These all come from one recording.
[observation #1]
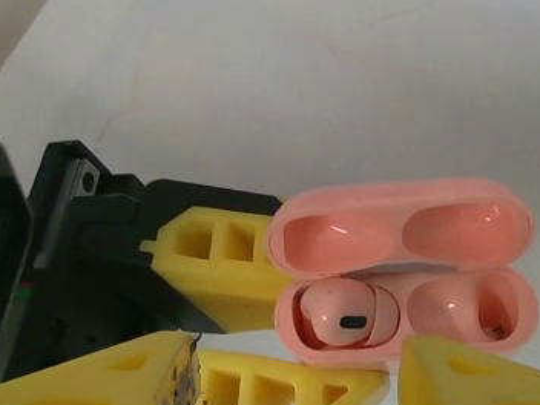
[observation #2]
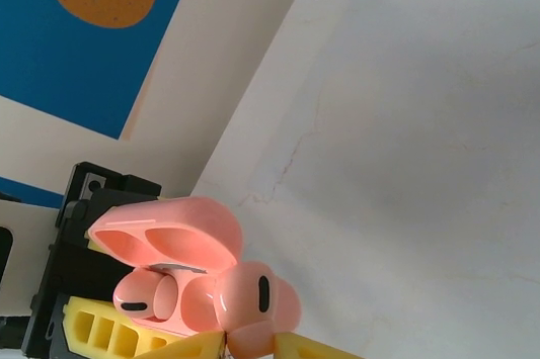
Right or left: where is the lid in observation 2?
left
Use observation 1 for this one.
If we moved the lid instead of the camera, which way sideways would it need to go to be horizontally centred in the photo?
left
